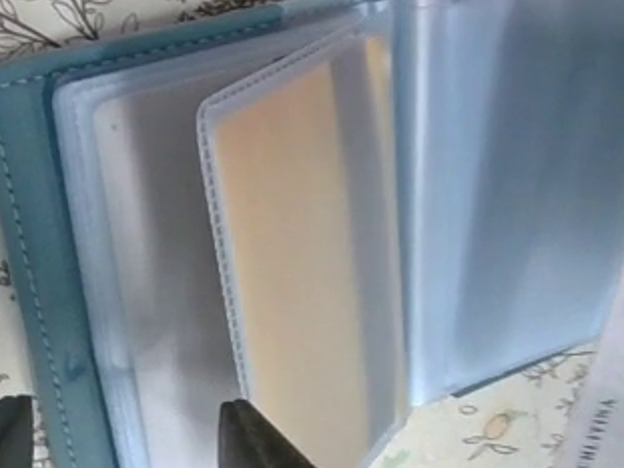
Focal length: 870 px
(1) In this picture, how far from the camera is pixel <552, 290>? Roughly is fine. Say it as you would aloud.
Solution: Two hundred twenty-two millimetres.
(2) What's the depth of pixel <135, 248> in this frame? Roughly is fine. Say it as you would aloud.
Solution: One hundred fifty-five millimetres.
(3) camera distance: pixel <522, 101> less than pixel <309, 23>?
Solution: No.
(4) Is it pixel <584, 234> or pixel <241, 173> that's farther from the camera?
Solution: Pixel <584, 234>.
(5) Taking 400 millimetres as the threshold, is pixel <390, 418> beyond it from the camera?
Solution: No.
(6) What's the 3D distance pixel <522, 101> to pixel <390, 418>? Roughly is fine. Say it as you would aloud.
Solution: Seventy-five millimetres.
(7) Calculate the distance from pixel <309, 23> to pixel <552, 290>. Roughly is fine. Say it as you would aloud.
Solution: Ninety-seven millimetres.
